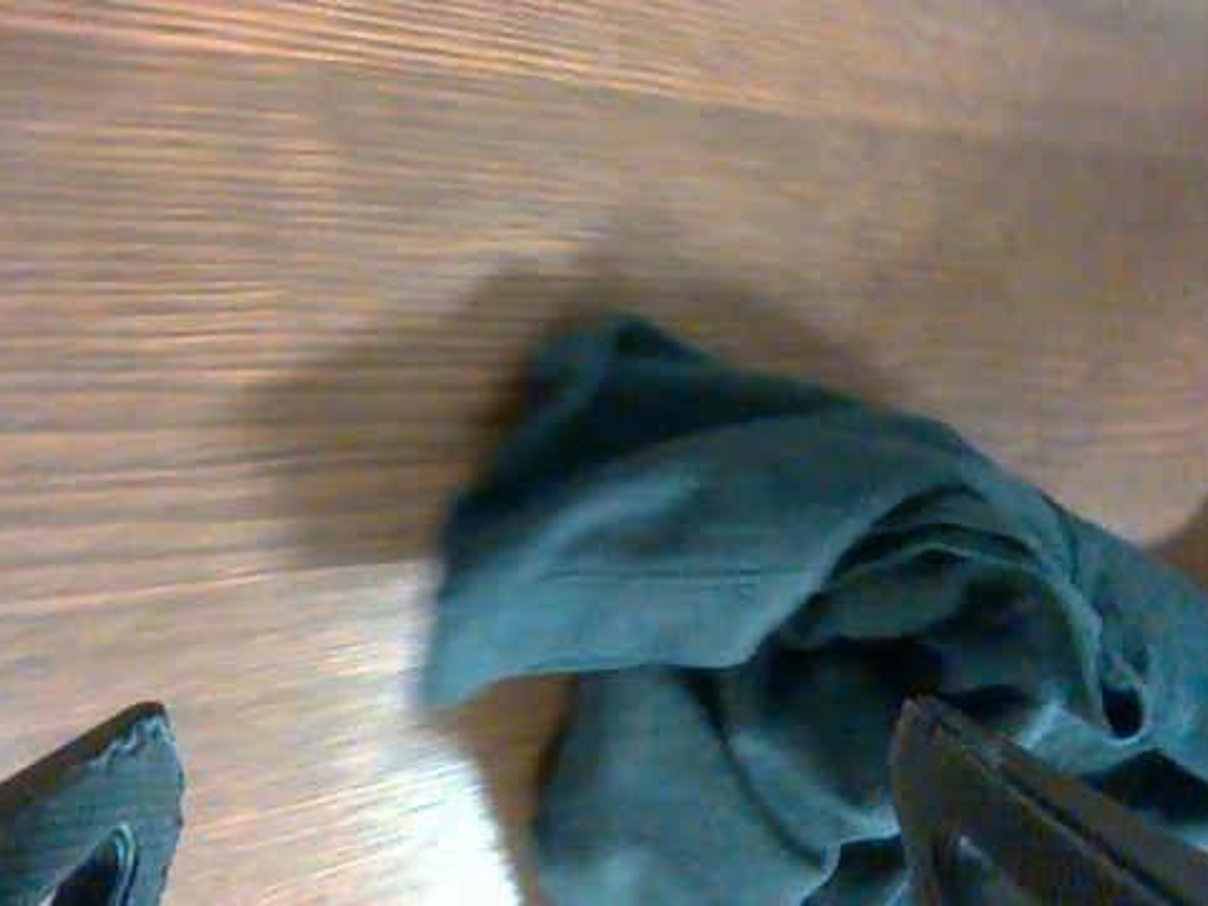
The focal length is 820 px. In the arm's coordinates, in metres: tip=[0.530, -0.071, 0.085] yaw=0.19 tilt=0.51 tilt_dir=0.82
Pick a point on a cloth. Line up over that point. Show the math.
Cloth: pixel (743, 544)
Spot straight below the gripper: (360, 541)
Error right in the image ≈ 0.065 m
Error up in the image ≈ 0.005 m
Image right, in the arm's axes = (cos(yaw), sin(yaw)) = (cos(0.19), sin(0.19)) = (0.982, 0.189)
Image up, in the arm's axes = (-sin(yaw), cos(yaw)) = (-0.189, 0.982)
Move = error right × image right + error up × image up = 0.065 × (0.982, 0.189) + 0.005 × (-0.189, 0.982) = (0.063, 0.017) m
New position = tip + move = (0.530, -0.071) + (0.063, 0.017) = (0.593, -0.054) m
Distance to move = √(0.063² + 0.017²) = 0.065 m
Lined up before the move (within 0.02 m)? 0.065 ≥ 0.02, so no
